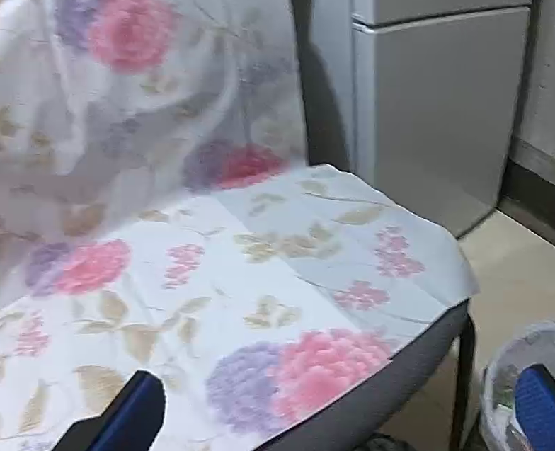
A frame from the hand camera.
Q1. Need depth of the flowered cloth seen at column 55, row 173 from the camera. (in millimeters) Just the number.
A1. 475

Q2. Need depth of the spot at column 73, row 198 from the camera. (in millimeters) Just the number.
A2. 507

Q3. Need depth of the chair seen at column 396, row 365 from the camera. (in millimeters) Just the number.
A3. 335

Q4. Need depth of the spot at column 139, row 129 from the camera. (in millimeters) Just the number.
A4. 514

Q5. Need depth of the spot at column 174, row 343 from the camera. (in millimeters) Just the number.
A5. 383

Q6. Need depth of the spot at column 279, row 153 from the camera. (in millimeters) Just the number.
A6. 619

